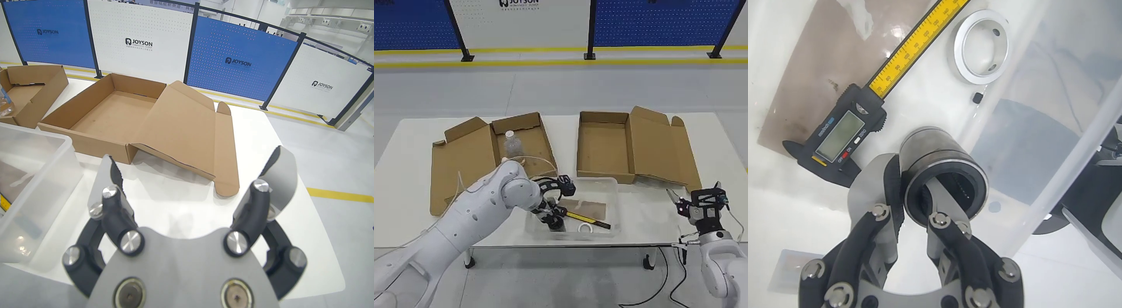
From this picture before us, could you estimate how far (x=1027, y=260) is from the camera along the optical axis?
1387 mm

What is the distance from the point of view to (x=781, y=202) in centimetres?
14.9

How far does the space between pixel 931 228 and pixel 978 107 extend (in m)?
0.128

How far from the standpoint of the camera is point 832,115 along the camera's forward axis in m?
0.124

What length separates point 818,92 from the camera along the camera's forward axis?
133 mm

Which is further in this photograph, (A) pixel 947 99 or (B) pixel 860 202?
(A) pixel 947 99

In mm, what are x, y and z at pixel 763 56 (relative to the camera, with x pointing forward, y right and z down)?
(115, -116, -67)

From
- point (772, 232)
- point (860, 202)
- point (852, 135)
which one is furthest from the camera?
point (772, 232)

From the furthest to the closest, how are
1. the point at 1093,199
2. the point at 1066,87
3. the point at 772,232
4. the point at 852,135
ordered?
1. the point at 1093,199
2. the point at 1066,87
3. the point at 772,232
4. the point at 852,135

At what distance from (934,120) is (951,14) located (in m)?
0.077

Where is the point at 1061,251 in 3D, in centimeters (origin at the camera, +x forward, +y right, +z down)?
(148.7, 97.6, 74.4)

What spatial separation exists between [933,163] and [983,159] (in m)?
0.103

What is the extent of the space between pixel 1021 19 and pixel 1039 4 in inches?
0.80

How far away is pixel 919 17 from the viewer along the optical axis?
14.1cm

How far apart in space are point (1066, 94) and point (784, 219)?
30.1 centimetres

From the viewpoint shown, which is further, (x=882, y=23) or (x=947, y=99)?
(x=947, y=99)

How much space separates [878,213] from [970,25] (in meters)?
0.149

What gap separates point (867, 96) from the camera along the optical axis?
0.128 meters

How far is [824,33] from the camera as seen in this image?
0.407 ft

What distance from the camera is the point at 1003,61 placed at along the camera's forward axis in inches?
6.61

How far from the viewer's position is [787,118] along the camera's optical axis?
131 millimetres

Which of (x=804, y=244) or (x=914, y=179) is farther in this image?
(x=804, y=244)

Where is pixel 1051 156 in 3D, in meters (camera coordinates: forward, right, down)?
(0.231, 0.132, 0.004)
